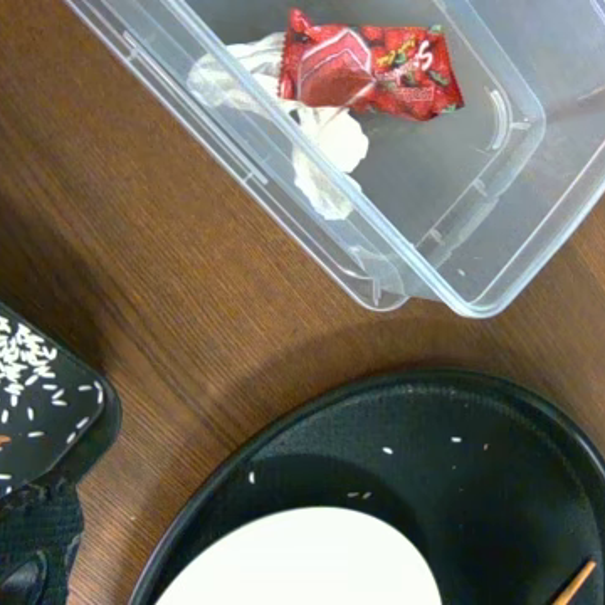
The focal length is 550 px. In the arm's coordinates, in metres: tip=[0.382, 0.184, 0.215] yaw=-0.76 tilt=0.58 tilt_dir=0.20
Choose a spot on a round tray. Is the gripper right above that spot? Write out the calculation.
Round tray: pixel (439, 451)
Going straight down, the gripper lands at: (205, 365)
Error right in the picture: about 0.150 m
Error up in the picture: about -0.060 m
Picture right, in the arm's axes = (cos(yaw), sin(yaw)) = (cos(-0.76), sin(-0.76)) = (0.725, -0.689)
Picture up, in the arm's axes = (-sin(yaw), cos(yaw)) = (0.689, 0.725)
Move = error right * picture right + error up * picture up = 0.150 * (0.725, -0.689) + (-0.060) * (0.689, 0.725) = (0.067, -0.147) m
New position = tip + move = (0.382, 0.184) + (0.067, -0.147) = (0.449, 0.037) m
Length of the move = sqrt(0.067^2 + (-0.147)^2) = 0.162 m
Lined up (within 0.02 m)? 0.162 >= 0.02, so no
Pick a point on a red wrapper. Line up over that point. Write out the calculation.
Red wrapper: pixel (368, 68)
Going straight down, the gripper lands at: (205, 365)
Error right in the picture: about 0.082 m
Error up in the picture: about 0.166 m
Picture right, in the arm's axes = (cos(yaw), sin(yaw)) = (cos(-0.76), sin(-0.76)) = (0.725, -0.689)
Picture up, in the arm's axes = (-sin(yaw), cos(yaw)) = (0.689, 0.725)
Move = error right * picture right + error up * picture up = 0.082 * (0.725, -0.689) + 0.166 * (0.689, 0.725) = (0.174, 0.064) m
New position = tip + move = (0.382, 0.184) + (0.174, 0.064) = (0.556, 0.248) m
Length of the move = sqrt(0.174^2 + 0.064^2) = 0.185 m
Lined up before the move (within 0.02 m)? 0.185 >= 0.02, so no
